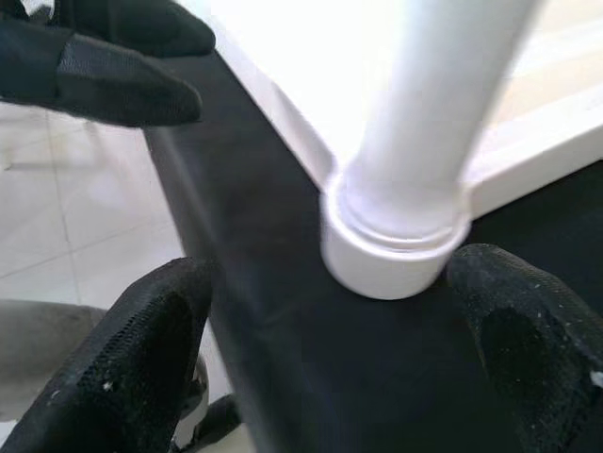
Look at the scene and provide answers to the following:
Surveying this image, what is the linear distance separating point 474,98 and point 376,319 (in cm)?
10.0

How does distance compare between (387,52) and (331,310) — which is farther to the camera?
(331,310)

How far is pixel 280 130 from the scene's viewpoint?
236 millimetres

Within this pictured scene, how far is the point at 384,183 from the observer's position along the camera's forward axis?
0.413ft

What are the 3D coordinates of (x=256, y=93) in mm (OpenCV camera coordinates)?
(-29, -84, 250)

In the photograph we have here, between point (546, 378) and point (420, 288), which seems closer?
point (546, 378)

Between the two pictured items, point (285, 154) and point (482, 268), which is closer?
point (482, 268)

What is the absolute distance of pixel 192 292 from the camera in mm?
86

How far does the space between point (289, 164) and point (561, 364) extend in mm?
180

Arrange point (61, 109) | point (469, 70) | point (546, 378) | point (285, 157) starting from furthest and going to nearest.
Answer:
point (285, 157) → point (61, 109) → point (469, 70) → point (546, 378)

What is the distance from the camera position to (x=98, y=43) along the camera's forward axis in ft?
0.39

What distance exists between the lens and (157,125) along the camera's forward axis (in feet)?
0.45

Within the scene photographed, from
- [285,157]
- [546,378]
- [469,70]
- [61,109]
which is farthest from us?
[285,157]

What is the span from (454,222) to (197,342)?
0.311ft

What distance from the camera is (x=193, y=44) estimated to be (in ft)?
0.63

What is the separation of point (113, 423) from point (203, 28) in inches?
7.44

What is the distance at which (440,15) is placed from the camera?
0.08 meters

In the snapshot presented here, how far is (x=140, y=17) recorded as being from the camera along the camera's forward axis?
171 millimetres

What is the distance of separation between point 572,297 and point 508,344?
15 mm

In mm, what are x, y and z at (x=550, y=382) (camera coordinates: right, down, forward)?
(42, 27, 64)

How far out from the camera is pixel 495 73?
0.304 feet

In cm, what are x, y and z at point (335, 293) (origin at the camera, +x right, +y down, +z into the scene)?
(1.6, 3.2, 17.4)

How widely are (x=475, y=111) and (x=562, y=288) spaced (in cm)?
5.0
